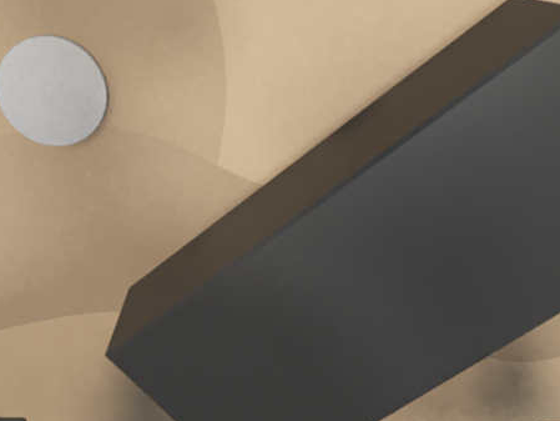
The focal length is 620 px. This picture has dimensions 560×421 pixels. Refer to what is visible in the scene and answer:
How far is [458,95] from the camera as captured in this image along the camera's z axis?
0.103m

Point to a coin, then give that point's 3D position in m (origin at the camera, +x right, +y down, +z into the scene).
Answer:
(51,90), at (-0.047, -0.025, 0.124)

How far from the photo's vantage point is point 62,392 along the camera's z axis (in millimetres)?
156

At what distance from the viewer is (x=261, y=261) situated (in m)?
0.112

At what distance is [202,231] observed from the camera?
5.47 inches

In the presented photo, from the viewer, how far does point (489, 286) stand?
0.381 feet

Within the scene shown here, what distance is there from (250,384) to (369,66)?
68 millimetres

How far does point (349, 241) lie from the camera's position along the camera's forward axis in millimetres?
111

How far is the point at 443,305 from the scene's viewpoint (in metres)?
0.117

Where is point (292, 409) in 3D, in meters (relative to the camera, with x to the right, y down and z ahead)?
(0.002, 0.040, 0.126)

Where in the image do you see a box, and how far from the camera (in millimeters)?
[405,245], 112 millimeters

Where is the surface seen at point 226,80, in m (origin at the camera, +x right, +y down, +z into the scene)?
(-0.011, -0.027, 0.127)

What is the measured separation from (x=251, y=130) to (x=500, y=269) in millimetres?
56

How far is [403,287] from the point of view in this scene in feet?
0.379
